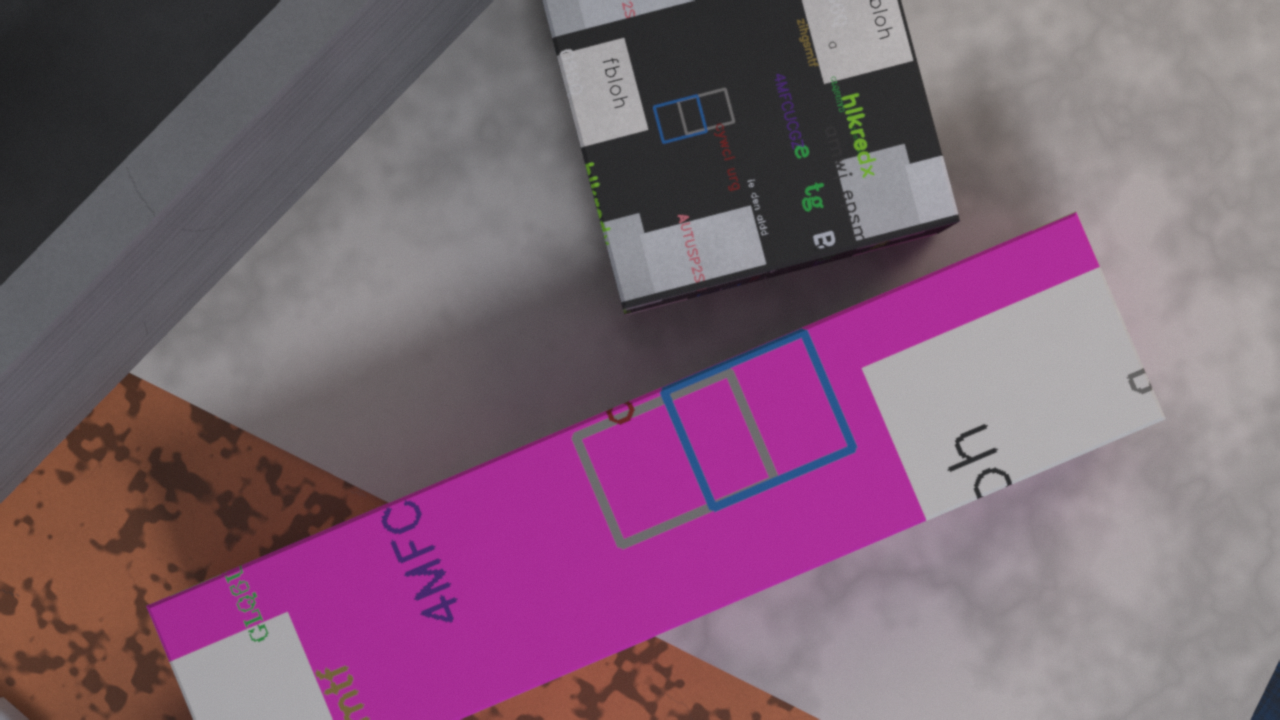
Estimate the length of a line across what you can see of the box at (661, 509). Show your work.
Physical size ≈ 20.6 cm
Opposite edges: (190, 710), (1120, 315)
Size in pixels = √((1120 - 190)² + (710 - 315)²) = 1010 px
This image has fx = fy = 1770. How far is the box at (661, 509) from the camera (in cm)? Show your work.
Distance from the camera = focal length × physical size / size in pixels = 1770 × 20.6 / 1010 = 36.1 cm
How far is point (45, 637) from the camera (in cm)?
39.6
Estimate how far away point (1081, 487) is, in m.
0.40
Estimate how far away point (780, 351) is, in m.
0.36
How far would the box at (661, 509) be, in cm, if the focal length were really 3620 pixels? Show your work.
Distance from the camera = focal length × physical size / size in pixels = 3620 × 20.6 / 1010 = 73.8 cm
